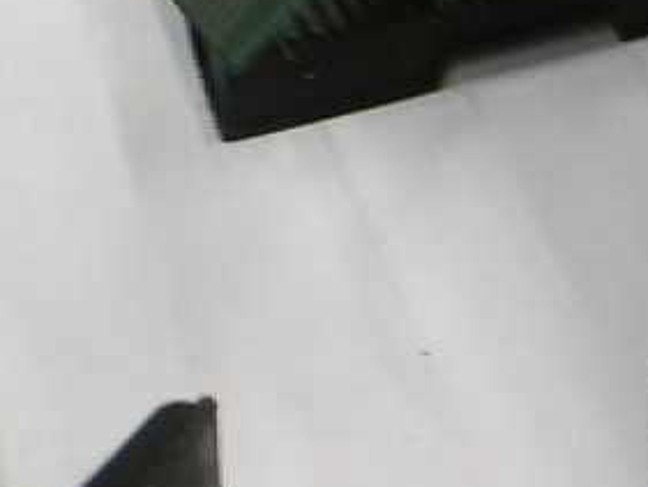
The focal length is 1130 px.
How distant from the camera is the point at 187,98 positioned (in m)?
0.466

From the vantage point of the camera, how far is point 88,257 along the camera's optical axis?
0.418 metres

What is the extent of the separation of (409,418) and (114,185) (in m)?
0.148

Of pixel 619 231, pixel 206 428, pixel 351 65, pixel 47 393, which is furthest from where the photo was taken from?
pixel 351 65

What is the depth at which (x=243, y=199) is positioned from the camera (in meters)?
0.433

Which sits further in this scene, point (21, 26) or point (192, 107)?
point (21, 26)

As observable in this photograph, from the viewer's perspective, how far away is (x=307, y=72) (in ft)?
1.450

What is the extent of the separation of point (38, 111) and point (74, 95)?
0.052 feet

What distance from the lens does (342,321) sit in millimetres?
397

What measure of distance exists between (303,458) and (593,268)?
12.6 centimetres

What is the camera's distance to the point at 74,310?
40.4cm

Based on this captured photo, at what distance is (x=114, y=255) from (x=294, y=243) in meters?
0.064

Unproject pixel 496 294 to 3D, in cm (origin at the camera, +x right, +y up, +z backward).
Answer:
(6.2, -1.8, -40.3)

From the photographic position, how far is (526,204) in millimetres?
427

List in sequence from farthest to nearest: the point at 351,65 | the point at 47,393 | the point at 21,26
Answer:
the point at 21,26 → the point at 351,65 → the point at 47,393

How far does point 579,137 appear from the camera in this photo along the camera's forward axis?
0.447m

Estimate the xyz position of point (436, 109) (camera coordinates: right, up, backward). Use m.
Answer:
(0.046, 0.054, -0.458)

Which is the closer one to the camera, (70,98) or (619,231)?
(619,231)

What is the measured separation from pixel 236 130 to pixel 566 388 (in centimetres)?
16.5

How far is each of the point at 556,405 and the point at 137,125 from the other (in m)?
0.199

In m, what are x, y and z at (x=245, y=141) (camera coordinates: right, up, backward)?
(-0.031, 0.040, -0.451)

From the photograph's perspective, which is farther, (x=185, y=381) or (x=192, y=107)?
(x=192, y=107)

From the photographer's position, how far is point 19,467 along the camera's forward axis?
36.8 cm
